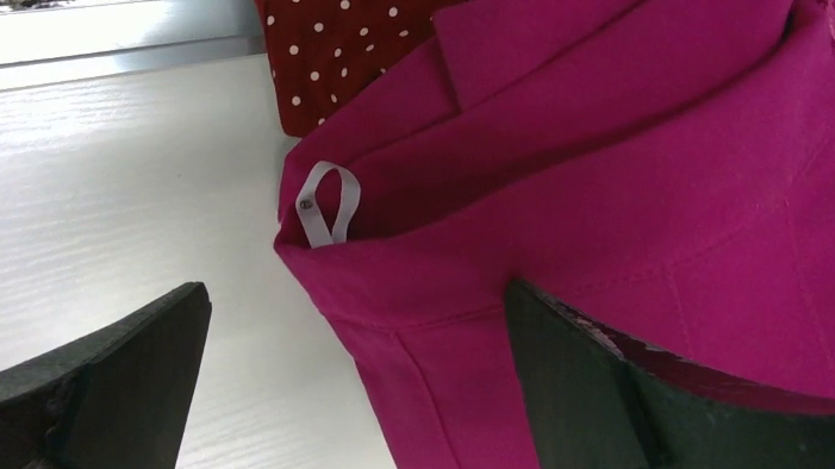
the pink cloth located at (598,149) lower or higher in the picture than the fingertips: higher
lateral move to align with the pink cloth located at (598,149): right: 6.4 centimeters
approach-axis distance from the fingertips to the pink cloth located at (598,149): 2.0 centimeters
